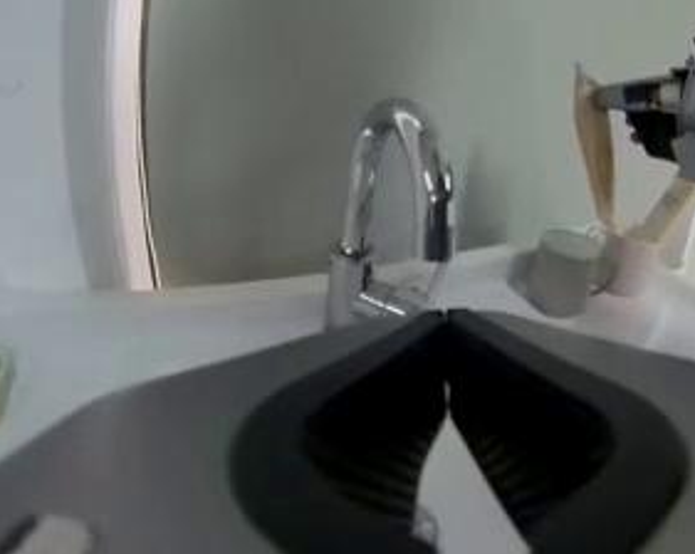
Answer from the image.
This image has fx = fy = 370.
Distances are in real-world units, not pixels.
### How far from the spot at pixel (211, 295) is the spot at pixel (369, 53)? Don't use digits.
Fourteen inches

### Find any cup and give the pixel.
(562, 268)

